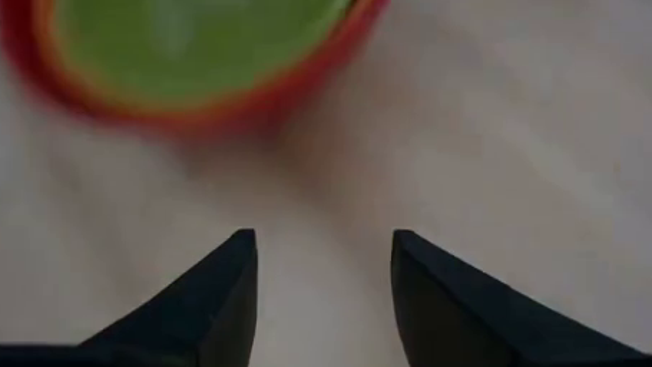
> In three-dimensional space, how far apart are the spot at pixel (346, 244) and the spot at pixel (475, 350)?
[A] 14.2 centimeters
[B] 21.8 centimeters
B
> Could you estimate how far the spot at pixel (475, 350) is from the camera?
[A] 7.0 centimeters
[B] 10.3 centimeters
A
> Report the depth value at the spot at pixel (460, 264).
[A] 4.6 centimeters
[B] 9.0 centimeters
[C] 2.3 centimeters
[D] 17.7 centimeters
B
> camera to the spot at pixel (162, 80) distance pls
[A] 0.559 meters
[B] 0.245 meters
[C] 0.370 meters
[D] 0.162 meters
B
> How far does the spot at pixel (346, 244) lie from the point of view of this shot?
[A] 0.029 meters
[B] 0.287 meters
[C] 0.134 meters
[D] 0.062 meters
B
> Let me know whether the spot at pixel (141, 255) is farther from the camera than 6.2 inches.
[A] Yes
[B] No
A
